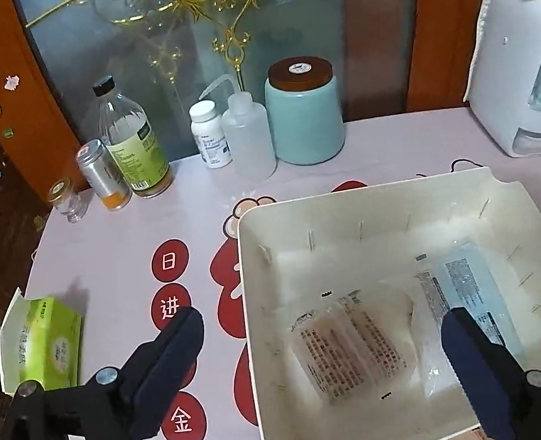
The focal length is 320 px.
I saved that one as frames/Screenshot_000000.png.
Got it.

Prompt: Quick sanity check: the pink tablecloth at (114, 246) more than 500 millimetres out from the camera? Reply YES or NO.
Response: NO

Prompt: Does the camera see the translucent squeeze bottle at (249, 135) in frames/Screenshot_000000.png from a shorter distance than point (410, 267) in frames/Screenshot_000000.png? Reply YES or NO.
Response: NO

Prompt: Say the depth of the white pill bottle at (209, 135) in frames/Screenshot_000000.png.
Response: 438 millimetres

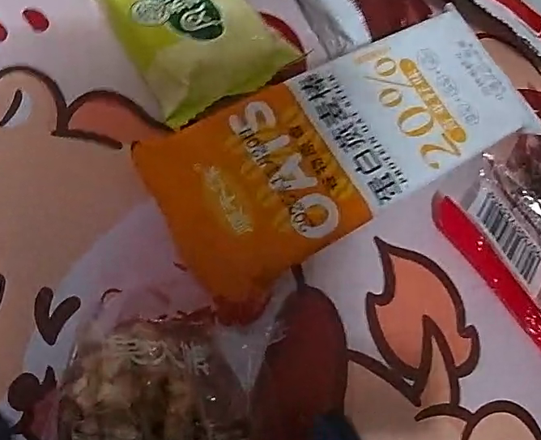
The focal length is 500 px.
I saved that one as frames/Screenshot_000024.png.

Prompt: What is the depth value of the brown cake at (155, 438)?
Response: 90 millimetres

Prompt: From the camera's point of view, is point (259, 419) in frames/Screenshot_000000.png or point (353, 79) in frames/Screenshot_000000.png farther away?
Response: point (353, 79) in frames/Screenshot_000000.png

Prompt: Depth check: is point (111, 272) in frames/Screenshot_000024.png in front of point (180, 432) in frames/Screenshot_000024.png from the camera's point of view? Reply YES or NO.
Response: NO

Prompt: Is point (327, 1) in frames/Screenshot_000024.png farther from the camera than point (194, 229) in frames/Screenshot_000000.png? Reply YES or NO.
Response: NO

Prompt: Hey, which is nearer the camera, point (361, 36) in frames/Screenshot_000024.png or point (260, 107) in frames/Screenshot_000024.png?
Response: point (260, 107) in frames/Screenshot_000024.png

